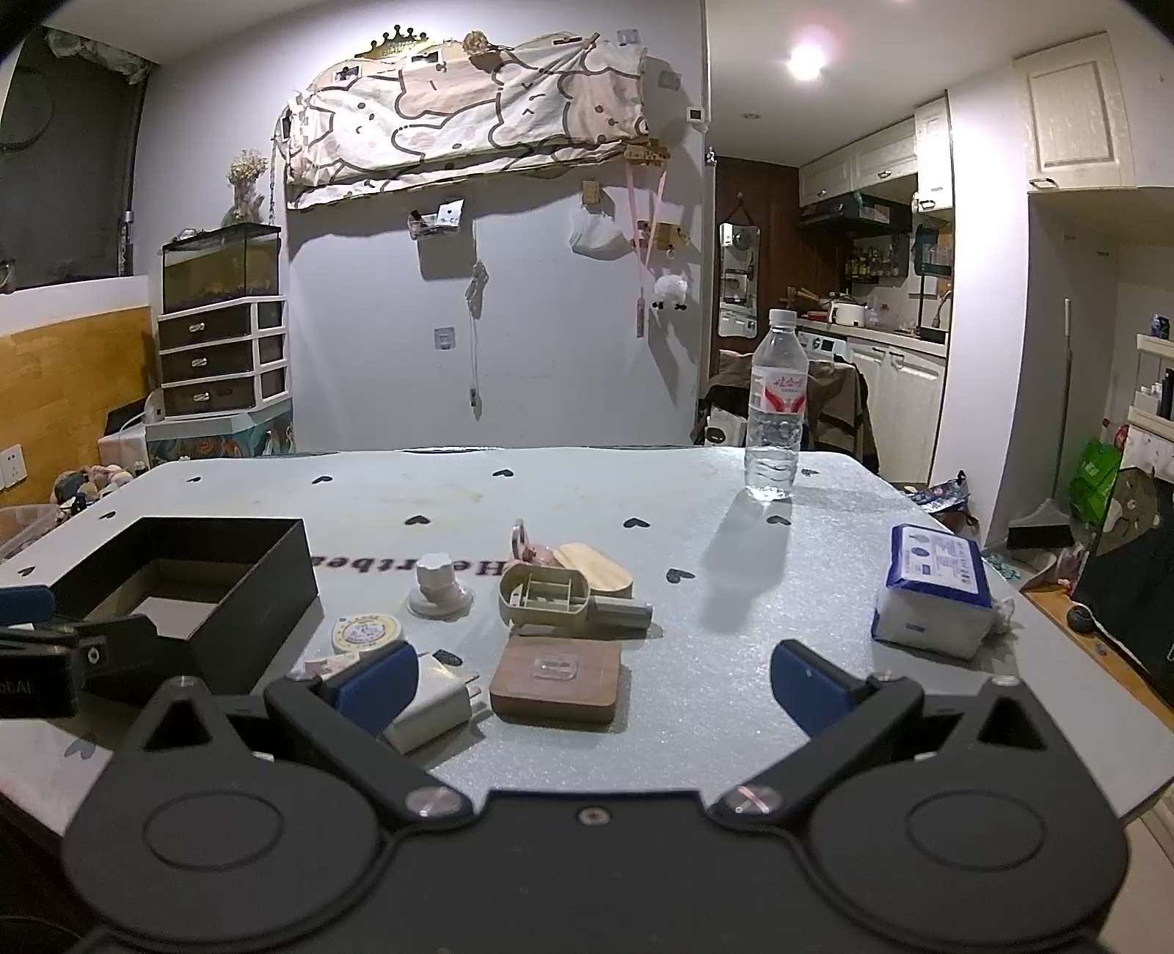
Q1. Is the wooden block near (548, 677) small enough across to fit a 170 millimetres opening? Format: JSON
A1. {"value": true}

Q2. Length of the straight line joining the wooden block near (548, 677) and the black box near (210, 627), in millimeters? Format: JSON
A2. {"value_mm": 207}

